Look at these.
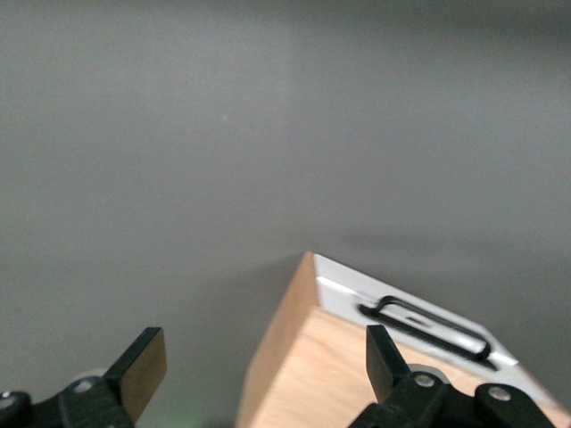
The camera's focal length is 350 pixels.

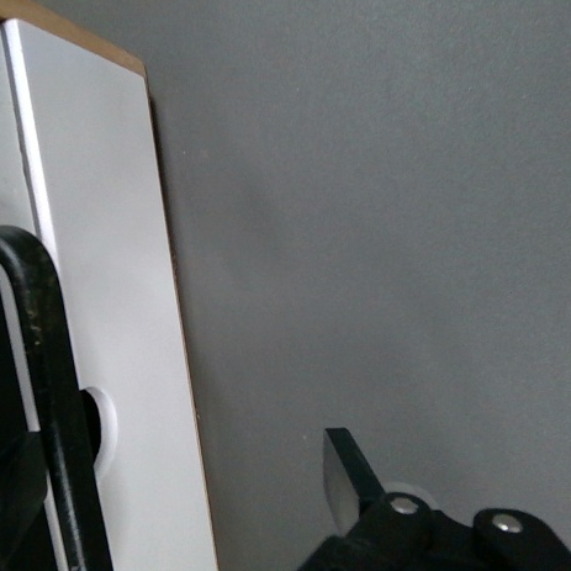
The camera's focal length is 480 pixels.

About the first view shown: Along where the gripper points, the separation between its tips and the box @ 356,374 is 22.5 cm.
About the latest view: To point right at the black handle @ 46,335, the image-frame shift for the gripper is up.
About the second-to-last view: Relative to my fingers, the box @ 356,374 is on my right.
